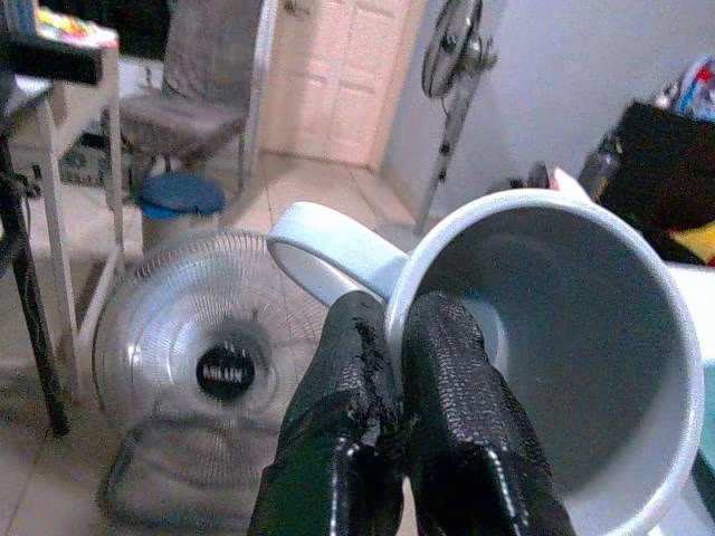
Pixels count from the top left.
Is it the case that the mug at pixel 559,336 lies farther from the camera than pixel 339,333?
yes

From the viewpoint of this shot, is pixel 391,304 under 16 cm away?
yes

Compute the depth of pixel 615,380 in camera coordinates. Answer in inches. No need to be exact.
4 in

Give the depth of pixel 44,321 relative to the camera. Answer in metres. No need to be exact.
0.81 m

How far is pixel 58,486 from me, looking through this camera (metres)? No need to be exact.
0.84 m

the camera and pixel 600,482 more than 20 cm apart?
no

